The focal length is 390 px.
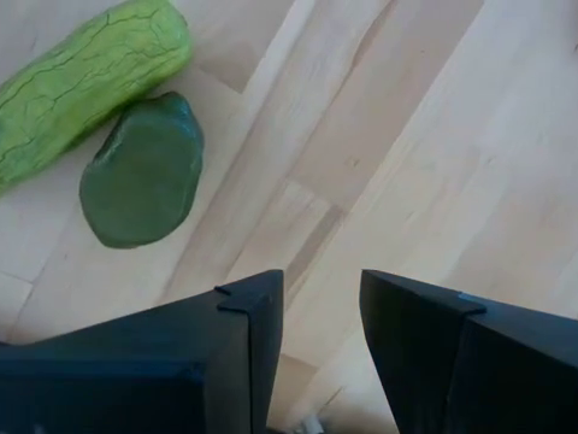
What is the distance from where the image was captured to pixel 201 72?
0.673 feet

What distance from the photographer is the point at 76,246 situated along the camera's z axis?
213 millimetres

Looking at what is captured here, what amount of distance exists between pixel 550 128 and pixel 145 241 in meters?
0.270

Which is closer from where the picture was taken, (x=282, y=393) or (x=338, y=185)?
(x=338, y=185)

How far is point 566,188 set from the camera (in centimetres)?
28.3

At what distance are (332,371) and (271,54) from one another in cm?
21.3

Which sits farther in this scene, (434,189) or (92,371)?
(434,189)

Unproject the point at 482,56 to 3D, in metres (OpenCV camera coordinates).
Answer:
(0.119, -0.099, 0.239)

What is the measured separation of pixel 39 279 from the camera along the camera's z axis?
213 mm

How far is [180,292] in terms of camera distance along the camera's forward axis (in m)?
0.235

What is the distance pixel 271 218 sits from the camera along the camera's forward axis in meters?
0.236

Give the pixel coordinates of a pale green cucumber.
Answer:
(75, 97)

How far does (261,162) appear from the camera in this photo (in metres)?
0.225

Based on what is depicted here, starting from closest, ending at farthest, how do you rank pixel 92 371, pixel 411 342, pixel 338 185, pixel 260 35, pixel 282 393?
pixel 92 371, pixel 411 342, pixel 260 35, pixel 338 185, pixel 282 393

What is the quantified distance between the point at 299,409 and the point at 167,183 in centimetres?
19.5

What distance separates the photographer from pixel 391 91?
232mm

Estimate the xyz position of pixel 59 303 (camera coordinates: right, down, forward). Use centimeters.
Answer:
(-13.0, 4.9, 21.9)
